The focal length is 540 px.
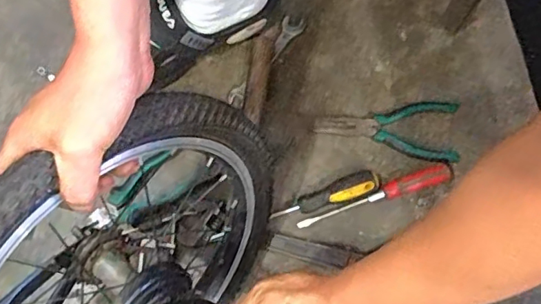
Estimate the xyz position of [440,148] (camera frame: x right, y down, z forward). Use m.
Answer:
(0.223, -0.005, 0.711)

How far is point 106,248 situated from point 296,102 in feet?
1.08

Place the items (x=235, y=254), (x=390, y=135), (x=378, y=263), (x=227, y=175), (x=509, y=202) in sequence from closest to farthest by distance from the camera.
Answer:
(x=509, y=202) < (x=378, y=263) < (x=227, y=175) < (x=235, y=254) < (x=390, y=135)

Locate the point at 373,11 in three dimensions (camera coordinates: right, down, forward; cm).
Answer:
(14.2, -19.4, 74.6)

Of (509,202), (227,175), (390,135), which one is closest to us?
(509,202)

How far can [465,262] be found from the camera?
0.32m

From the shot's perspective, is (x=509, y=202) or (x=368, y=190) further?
(x=368, y=190)

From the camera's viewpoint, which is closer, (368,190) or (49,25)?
(368,190)

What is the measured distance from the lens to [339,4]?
750mm

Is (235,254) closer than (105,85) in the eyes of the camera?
No

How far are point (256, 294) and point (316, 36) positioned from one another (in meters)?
0.41

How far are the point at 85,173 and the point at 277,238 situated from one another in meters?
0.37

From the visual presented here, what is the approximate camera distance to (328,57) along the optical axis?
29.19 inches

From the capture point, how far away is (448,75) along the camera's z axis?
2.412ft

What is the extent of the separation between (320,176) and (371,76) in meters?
0.15

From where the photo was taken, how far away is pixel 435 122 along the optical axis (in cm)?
72.3

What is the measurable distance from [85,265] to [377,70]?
449 mm

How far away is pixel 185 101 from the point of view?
42.9 centimetres

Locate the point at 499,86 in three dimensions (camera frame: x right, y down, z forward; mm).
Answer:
(306, -87, 724)

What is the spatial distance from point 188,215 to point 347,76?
0.930 feet

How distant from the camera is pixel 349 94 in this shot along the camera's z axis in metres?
0.73

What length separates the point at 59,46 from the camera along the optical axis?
29.10 inches

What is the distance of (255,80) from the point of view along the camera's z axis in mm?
700
